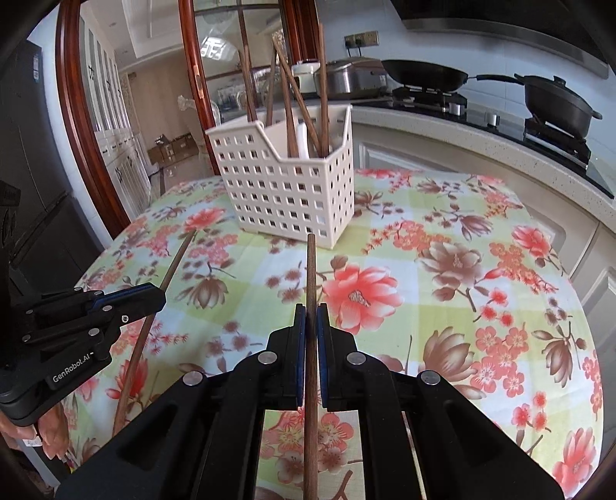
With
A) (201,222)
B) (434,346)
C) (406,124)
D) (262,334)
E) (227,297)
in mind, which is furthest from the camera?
(406,124)

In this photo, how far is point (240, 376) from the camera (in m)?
0.07

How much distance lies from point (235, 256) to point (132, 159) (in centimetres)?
287.3

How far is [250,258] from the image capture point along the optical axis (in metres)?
0.28

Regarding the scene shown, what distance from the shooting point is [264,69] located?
119.2 centimetres

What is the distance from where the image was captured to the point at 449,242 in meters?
0.25

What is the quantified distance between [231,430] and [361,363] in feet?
0.16

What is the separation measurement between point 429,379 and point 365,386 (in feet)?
0.07

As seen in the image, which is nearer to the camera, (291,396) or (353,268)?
(291,396)

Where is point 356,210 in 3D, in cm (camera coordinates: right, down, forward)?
(6.6, -6.3, 32.9)

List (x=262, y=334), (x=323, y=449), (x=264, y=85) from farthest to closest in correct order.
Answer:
1. (x=264, y=85)
2. (x=262, y=334)
3. (x=323, y=449)

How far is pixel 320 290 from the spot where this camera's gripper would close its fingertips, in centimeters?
10.0

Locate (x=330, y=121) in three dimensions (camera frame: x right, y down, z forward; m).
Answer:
(0.023, -0.153, 0.243)

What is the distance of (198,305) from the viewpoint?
0.23m

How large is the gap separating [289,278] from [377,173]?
0.29 m

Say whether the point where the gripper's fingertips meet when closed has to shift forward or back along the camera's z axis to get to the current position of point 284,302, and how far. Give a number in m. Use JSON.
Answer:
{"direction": "forward", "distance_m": 0.094}

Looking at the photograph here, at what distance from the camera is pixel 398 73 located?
22.42 inches

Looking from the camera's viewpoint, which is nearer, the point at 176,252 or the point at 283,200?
the point at 283,200

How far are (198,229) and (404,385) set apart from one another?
36.3cm

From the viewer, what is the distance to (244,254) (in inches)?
11.34

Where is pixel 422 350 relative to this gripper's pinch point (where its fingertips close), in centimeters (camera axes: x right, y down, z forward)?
(9.0, 4.1, 3.6)

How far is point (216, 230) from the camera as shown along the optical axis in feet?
1.12

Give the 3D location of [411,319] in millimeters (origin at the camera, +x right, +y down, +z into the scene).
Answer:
(89, 57, 189)

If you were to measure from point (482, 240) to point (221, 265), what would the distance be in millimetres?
334

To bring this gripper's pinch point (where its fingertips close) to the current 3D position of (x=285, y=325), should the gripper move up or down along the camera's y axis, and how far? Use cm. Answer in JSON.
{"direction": "down", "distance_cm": 2.6}

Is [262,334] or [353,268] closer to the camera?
[262,334]

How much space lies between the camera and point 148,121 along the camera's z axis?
3.87 metres
